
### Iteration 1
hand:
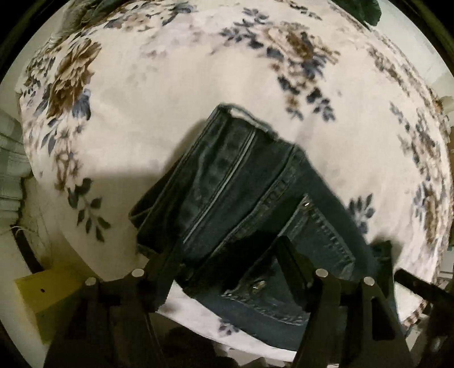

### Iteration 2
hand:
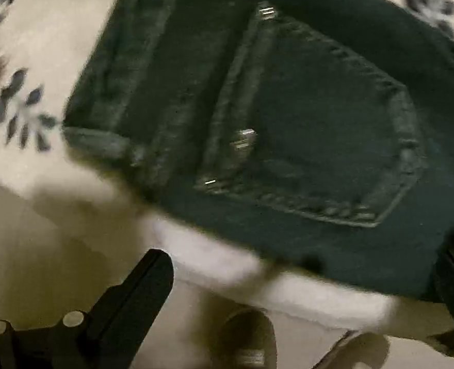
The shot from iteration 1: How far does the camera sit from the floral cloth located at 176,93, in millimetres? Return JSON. {"estimate_mm": 149}
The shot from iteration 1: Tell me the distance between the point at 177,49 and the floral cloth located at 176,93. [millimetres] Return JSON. {"estimate_mm": 65}
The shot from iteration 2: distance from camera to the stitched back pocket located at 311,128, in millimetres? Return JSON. {"estimate_mm": 152}
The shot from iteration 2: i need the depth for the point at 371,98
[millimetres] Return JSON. {"estimate_mm": 151}
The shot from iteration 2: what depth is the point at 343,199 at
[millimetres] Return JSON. {"estimate_mm": 154}
